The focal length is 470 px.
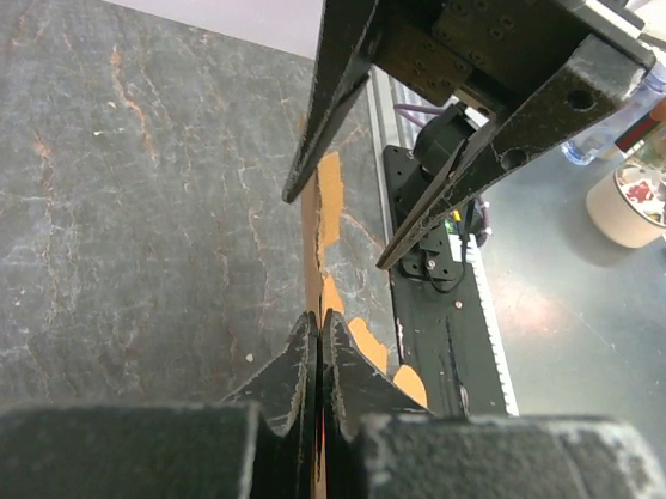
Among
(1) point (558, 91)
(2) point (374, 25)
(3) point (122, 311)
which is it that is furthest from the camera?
(3) point (122, 311)

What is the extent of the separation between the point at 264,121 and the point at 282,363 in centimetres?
52.3

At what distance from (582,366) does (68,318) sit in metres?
0.542

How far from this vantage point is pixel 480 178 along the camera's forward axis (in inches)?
7.01

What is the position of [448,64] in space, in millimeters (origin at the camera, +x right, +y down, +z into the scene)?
(46, -74, 189)

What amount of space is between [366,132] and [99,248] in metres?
0.375

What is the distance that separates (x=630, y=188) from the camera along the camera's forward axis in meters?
0.675

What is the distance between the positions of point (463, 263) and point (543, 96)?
0.429 metres

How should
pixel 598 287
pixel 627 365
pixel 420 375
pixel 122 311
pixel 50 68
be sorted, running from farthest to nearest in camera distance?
pixel 598 287 > pixel 627 365 > pixel 50 68 > pixel 420 375 > pixel 122 311

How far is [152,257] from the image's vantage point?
1.423 feet

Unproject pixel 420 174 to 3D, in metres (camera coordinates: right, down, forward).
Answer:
(0.099, -0.085, 0.534)

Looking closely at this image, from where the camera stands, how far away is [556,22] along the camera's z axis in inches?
5.46

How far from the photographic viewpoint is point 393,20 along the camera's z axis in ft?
0.606

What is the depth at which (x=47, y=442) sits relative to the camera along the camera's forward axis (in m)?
0.032

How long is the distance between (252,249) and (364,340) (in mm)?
145

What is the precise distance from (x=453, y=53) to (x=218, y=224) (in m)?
0.344

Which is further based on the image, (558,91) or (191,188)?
(191,188)

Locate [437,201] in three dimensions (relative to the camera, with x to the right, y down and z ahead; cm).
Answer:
(4.2, -1.9, 19.1)

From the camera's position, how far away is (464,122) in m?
0.459

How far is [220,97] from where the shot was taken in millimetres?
582

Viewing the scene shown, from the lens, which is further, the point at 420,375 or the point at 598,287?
the point at 598,287

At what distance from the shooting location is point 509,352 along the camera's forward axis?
1.701ft

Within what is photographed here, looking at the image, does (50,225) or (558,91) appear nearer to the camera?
(558,91)
